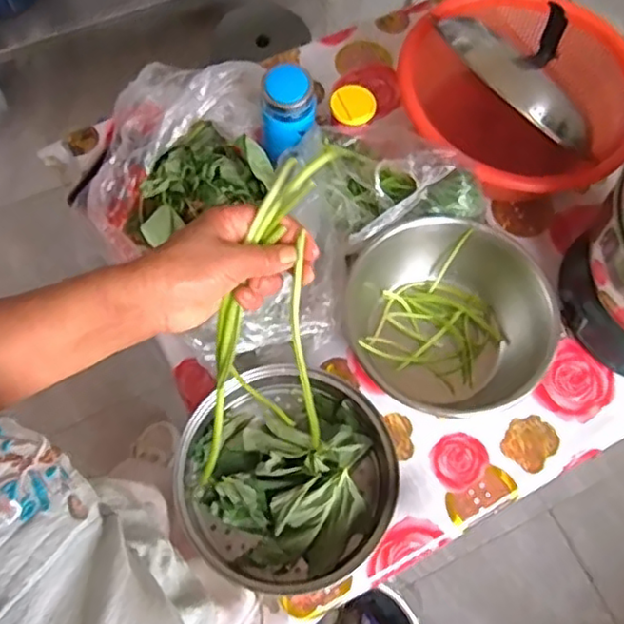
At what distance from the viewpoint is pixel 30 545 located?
302 millimetres

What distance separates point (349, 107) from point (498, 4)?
0.35 metres

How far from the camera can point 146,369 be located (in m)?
1.55

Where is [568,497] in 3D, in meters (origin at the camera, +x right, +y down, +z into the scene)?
(0.539, 0.389, 1.364)

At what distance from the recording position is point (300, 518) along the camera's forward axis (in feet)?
2.67

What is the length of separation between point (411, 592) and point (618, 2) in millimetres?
1899

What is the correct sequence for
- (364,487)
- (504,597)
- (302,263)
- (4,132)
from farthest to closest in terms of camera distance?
1. (4,132)
2. (504,597)
3. (364,487)
4. (302,263)

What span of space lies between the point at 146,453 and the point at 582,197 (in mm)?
1015

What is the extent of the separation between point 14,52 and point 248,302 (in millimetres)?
1580

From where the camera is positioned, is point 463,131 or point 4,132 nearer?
point 463,131

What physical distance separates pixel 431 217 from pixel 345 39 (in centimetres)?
48.8

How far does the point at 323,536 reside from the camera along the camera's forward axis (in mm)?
819

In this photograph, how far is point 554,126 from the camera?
90.6 cm

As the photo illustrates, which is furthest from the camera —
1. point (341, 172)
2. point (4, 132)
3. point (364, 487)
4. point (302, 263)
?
point (4, 132)

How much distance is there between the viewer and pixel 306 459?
81.8 cm

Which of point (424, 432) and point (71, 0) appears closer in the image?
point (424, 432)

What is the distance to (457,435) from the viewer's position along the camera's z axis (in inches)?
35.45

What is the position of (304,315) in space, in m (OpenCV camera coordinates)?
(-0.009, 0.004, 0.847)

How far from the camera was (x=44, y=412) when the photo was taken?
1460 mm

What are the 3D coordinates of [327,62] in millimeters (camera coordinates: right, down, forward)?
(28, -445, 1155)

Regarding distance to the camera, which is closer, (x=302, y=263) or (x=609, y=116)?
(x=302, y=263)

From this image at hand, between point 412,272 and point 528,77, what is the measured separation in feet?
1.05

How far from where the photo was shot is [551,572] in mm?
1354
